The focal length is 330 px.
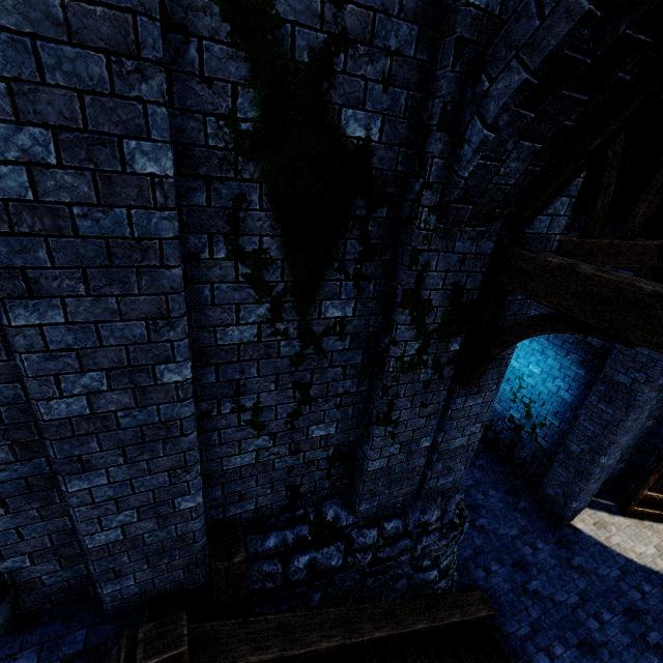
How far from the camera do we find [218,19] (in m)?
2.00

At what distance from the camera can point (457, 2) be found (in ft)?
7.52

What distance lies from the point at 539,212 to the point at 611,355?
19.4 ft

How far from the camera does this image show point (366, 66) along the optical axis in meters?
2.42

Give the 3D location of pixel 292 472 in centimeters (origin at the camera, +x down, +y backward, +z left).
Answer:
(173, -405, 47)

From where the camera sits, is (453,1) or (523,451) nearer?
(453,1)

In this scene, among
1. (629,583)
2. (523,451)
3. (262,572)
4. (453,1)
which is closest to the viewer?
(453,1)

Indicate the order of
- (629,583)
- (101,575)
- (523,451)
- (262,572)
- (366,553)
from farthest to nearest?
(523,451)
(629,583)
(366,553)
(262,572)
(101,575)

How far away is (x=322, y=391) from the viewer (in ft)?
12.0

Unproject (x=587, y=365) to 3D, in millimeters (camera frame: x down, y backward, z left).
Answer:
(791, -7793, -6027)

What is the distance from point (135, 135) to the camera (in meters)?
1.87

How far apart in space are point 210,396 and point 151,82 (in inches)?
93.7

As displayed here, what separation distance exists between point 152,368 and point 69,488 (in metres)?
1.26

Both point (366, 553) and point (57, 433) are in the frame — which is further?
point (366, 553)

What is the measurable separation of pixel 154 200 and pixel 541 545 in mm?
10341

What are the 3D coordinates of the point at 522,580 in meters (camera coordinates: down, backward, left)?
(5.38, -7.16, -4.13)

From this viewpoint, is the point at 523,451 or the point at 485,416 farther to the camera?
the point at 523,451

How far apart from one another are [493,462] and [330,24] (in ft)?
36.7

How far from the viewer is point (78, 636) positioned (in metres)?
3.34

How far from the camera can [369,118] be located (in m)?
2.59

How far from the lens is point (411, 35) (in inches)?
96.3

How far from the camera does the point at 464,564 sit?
734cm

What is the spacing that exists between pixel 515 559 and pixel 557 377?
442cm
